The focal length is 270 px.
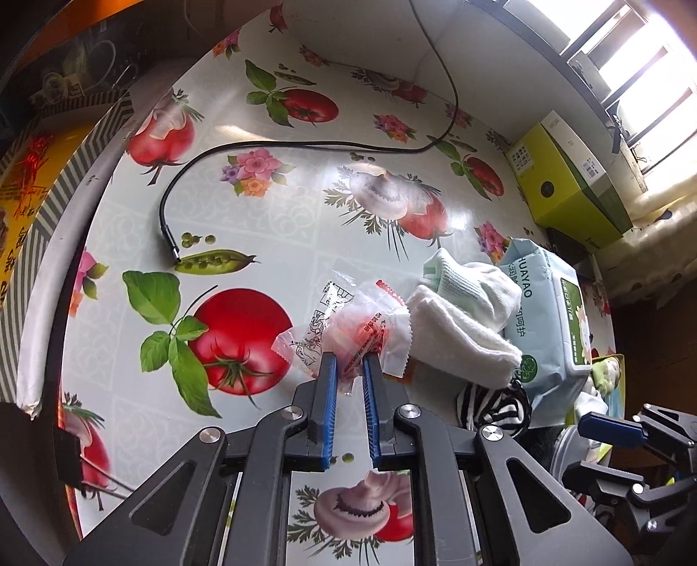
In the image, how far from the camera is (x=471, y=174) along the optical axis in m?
0.295

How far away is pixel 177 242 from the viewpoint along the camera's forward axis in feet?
0.518

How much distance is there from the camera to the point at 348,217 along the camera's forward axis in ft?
0.683

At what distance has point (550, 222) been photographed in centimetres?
31.3

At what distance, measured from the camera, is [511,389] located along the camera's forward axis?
17.4 centimetres

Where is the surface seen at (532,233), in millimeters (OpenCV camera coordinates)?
(264, -84, 306)

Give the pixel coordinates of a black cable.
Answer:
(308, 144)

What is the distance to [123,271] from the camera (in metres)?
0.137

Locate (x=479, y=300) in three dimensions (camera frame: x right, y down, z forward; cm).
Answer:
(8.8, 0.6, 16.3)

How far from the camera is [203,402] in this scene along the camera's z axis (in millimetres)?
136

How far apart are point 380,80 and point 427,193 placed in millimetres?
230

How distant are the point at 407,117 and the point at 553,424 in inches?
15.82

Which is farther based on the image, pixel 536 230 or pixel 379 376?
pixel 536 230

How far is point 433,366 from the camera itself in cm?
17.3

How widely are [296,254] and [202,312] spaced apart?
2.99 inches

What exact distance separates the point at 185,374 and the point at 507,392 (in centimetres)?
23.2

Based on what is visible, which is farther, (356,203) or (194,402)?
(356,203)

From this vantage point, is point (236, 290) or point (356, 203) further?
point (356, 203)
